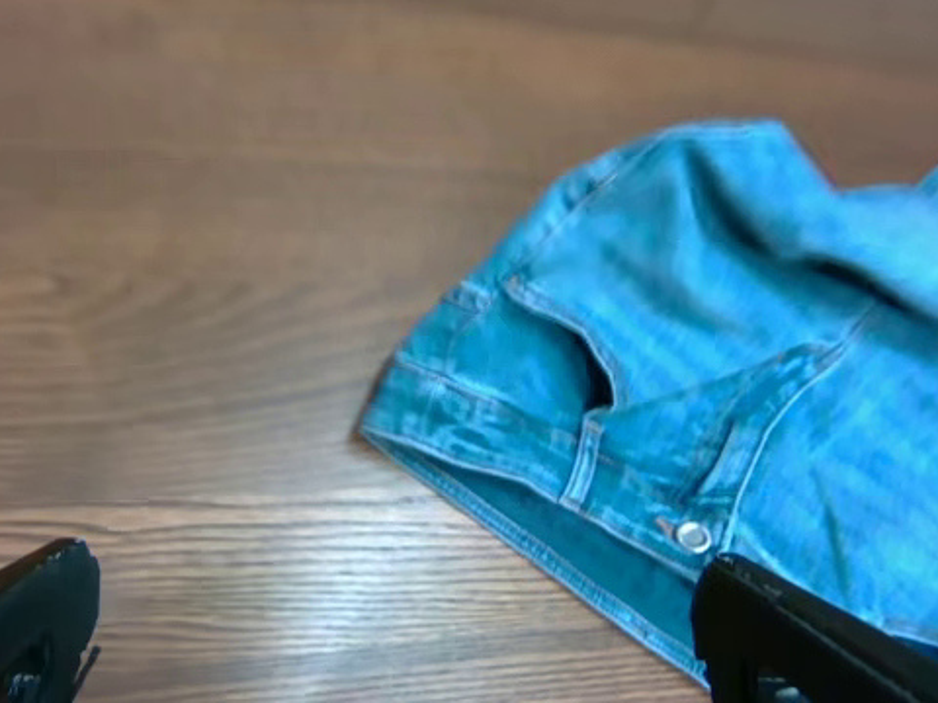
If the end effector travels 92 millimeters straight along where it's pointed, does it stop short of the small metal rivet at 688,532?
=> yes
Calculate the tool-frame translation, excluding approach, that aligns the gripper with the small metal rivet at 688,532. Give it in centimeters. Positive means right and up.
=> (14.8, -15.3)
